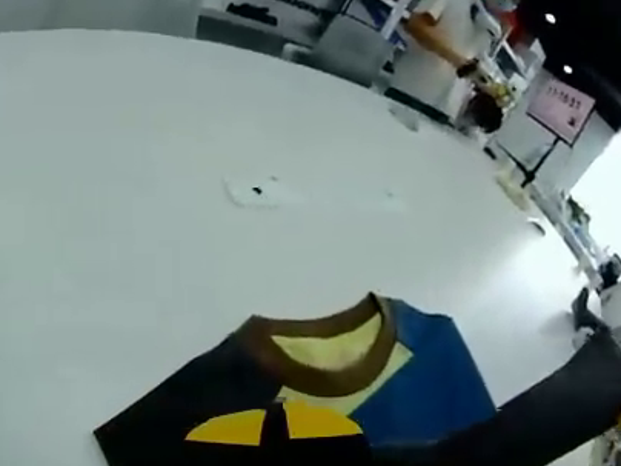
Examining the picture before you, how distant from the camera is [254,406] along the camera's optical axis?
0.162m

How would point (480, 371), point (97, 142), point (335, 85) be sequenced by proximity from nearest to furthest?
1. point (97, 142)
2. point (480, 371)
3. point (335, 85)

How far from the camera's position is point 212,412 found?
147 millimetres

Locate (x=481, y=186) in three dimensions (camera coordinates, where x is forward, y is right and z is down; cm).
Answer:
(89.0, 52.4, -14.7)

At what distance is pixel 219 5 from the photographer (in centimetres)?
147.4

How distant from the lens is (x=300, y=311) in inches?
9.31

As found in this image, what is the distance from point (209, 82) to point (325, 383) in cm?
48.2

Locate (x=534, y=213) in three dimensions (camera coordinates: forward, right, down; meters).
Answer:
(1.259, 1.049, -0.116)

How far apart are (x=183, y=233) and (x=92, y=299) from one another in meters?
0.090

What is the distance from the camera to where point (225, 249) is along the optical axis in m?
0.244

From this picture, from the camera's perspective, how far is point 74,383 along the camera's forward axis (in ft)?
0.406

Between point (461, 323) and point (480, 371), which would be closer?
point (480, 371)

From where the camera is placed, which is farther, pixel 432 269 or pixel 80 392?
pixel 432 269

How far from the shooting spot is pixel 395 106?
0.949 meters

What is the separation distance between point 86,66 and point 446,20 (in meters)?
1.335

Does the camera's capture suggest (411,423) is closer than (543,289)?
Yes

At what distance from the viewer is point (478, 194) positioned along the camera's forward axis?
2.606 ft

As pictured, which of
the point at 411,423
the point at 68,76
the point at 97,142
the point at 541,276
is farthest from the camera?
the point at 541,276

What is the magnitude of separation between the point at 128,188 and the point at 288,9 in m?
2.666

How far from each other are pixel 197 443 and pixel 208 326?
0.128 metres

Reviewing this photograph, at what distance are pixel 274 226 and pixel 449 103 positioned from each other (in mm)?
1392

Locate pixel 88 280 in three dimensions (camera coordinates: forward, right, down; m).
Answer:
(0.169, -0.138, 0.028)

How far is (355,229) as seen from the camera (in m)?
0.353
